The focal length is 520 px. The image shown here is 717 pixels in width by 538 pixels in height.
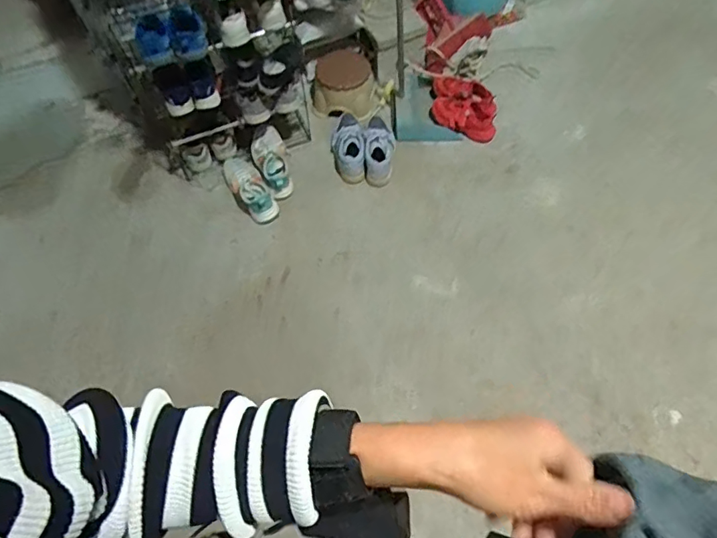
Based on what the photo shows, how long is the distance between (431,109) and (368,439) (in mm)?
1661

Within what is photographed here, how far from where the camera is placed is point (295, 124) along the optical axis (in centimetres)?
180.7

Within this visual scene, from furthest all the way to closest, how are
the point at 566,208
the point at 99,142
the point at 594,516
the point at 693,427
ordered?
1. the point at 99,142
2. the point at 566,208
3. the point at 693,427
4. the point at 594,516

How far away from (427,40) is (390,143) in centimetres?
50.6

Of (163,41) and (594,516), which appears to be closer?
(594,516)

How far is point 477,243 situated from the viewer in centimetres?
165.0

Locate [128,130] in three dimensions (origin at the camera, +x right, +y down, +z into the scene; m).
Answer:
(-0.858, -0.517, 1.966)

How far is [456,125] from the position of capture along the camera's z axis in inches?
71.40

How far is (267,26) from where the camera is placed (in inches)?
58.89

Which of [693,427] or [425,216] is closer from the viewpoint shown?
[693,427]

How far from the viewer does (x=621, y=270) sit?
1.56 meters

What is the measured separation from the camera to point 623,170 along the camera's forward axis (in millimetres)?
1728

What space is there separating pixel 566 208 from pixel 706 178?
520mm

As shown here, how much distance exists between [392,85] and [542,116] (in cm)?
54.7

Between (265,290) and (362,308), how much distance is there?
0.30 meters

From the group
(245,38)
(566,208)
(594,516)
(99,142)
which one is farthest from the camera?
(99,142)

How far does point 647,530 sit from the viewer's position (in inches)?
10.39

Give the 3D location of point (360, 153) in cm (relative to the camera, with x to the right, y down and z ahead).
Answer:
(0.6, -37.6, 170.4)

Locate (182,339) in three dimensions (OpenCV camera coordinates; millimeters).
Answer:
(-529, 213, 1588)

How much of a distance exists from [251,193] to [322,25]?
2.087 ft

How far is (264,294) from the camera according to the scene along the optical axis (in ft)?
5.23

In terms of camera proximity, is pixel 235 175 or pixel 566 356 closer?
pixel 566 356

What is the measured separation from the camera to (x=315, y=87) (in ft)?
5.97
